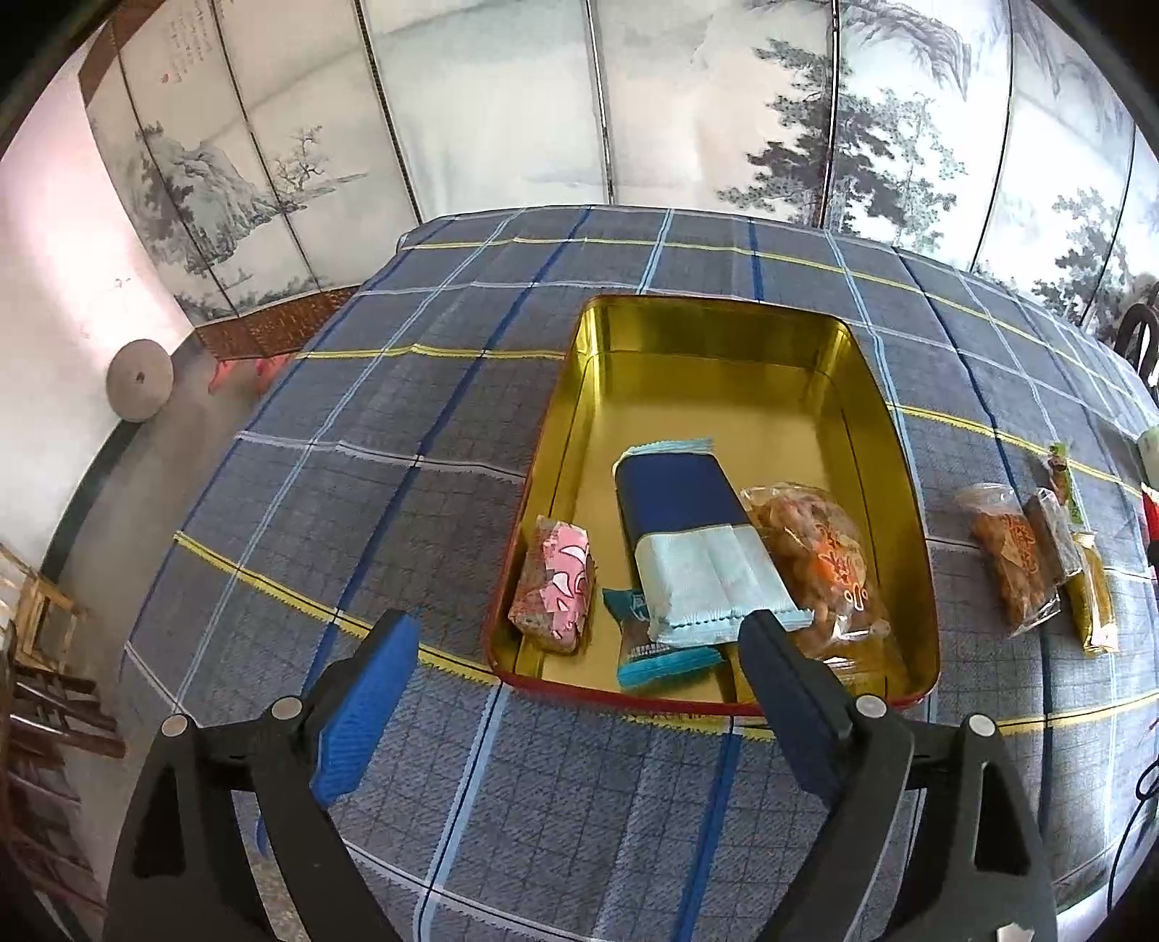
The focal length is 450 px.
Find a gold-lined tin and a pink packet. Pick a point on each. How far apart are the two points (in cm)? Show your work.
Gold-lined tin: pixel (714, 341), depth ≈ 28.0 cm
Pink packet: pixel (555, 584), depth ≈ 17.6 cm
Offset in the image plane ≈ 17.2 cm
Depth offset = 28.0 − 17.6 = 10.4 cm
Distance = √(offset in the image plane² + depth offset²) = √(17.2² + 10.4²) = 20.1 cm
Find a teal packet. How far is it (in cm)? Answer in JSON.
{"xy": [656, 649], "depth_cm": 16.1}
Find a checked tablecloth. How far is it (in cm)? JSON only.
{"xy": [406, 406], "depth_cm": 30.1}
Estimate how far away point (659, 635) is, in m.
0.149
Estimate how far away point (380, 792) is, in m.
0.155
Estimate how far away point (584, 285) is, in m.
0.373
